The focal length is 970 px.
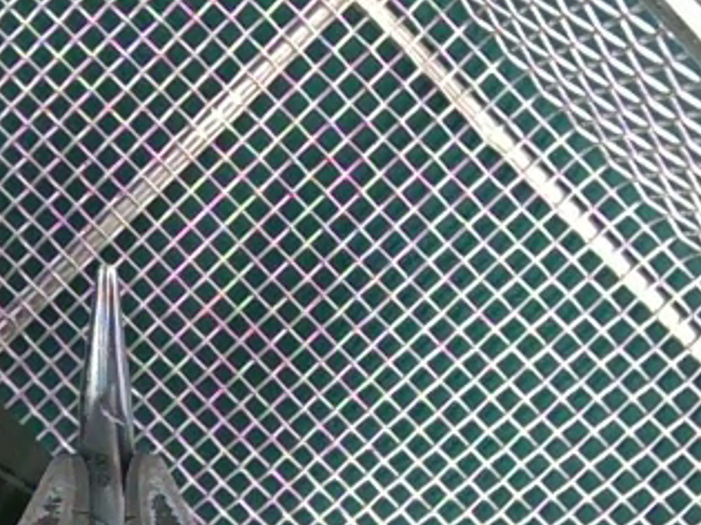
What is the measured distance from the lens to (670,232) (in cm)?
21.7

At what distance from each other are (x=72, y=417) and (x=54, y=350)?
0.016m

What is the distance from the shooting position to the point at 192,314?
0.208m

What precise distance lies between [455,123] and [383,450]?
0.234ft

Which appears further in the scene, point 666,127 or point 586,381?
point 586,381

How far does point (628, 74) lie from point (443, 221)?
0.050 metres

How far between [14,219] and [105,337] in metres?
0.084

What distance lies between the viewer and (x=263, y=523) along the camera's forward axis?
0.211 m

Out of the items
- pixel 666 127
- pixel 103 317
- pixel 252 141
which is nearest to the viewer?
pixel 103 317

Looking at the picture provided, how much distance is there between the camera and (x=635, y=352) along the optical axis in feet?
0.719

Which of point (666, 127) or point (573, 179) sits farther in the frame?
point (573, 179)

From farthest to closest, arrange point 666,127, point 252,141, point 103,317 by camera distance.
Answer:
point 252,141
point 666,127
point 103,317

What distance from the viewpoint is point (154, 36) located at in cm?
20.6

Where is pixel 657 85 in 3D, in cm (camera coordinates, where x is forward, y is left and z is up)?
(17.5, -4.9, 2.9)

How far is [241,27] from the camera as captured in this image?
206 millimetres

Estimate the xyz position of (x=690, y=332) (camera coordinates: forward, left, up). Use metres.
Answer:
(0.219, -0.069, -0.015)

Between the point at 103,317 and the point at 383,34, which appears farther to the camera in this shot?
the point at 383,34

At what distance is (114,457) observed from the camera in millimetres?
131

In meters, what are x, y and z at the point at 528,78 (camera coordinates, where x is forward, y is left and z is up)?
(0.212, -0.035, 0.037)

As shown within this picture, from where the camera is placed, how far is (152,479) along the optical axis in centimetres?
12.3

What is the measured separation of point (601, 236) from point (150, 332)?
0.097 m

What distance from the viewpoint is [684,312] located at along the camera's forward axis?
0.720 feet

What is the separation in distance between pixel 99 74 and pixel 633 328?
12.4 cm
